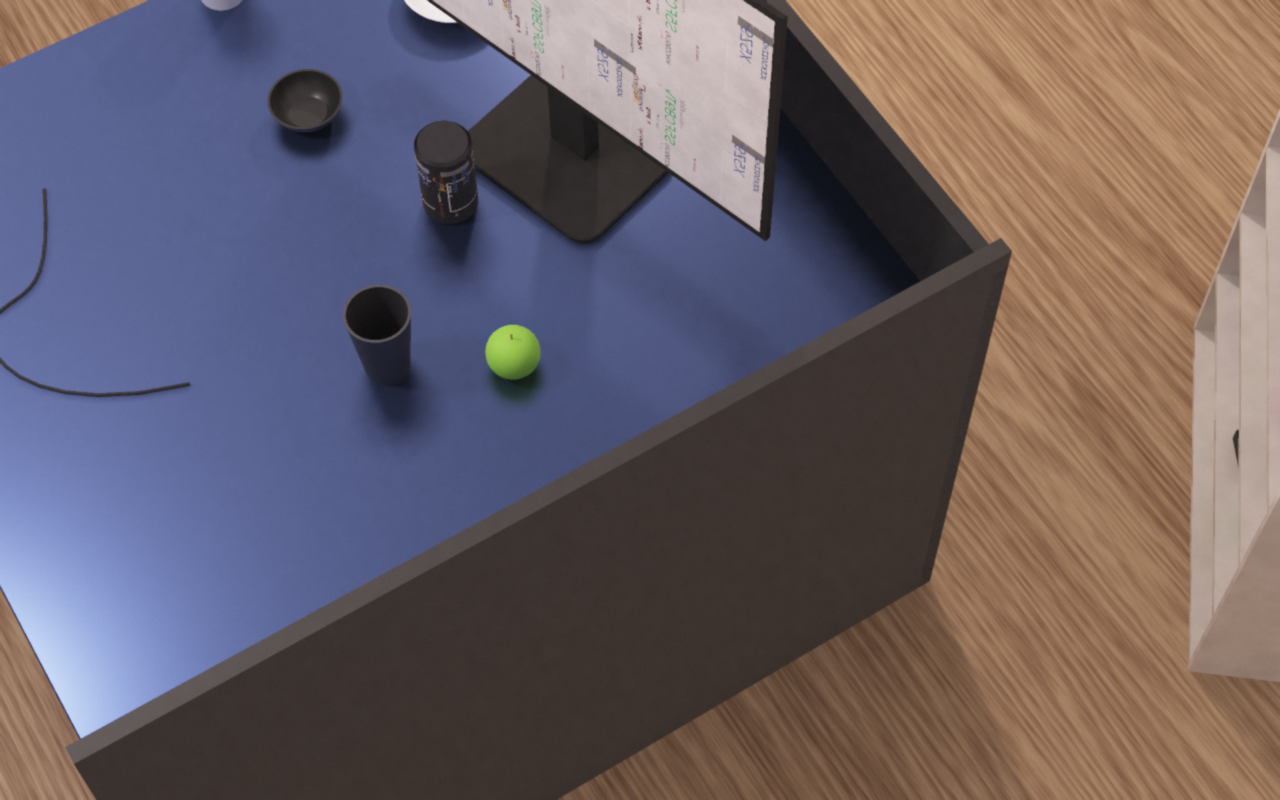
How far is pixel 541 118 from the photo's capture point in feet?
8.930

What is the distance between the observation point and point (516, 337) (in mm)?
2515

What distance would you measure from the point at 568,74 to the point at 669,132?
152mm

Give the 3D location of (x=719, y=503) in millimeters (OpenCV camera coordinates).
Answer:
(88, 115, 2506)

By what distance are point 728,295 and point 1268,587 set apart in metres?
0.798

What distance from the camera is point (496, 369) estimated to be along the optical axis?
99.31 inches

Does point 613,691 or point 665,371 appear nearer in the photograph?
point 665,371

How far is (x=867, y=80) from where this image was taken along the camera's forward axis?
356.5 centimetres

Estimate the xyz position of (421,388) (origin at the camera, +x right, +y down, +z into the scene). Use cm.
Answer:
(-24.7, -1.3, 254.8)

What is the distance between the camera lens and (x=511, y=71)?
9.087 feet

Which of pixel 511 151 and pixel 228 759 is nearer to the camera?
pixel 228 759

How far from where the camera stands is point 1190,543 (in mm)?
3159

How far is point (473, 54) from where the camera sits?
2783 mm

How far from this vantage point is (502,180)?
2677mm

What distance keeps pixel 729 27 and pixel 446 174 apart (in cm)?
46.6

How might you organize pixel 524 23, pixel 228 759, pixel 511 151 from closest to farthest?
pixel 228 759, pixel 524 23, pixel 511 151

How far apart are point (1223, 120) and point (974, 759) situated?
1.149m
